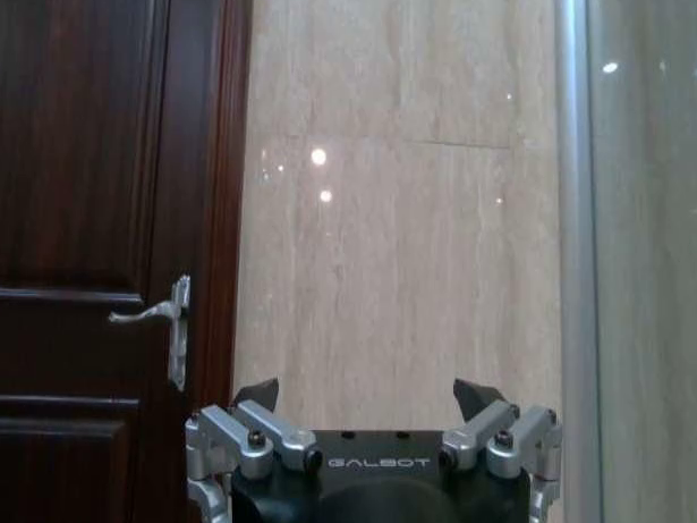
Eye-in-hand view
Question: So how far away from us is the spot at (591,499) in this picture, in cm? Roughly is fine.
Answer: 51 cm

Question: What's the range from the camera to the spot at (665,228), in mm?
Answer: 596 mm

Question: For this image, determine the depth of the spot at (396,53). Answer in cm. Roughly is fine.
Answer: 60 cm

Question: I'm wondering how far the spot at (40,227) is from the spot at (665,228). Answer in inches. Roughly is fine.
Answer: 42 in

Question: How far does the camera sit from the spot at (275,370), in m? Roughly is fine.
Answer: 0.55 m

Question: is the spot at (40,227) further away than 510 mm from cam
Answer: yes

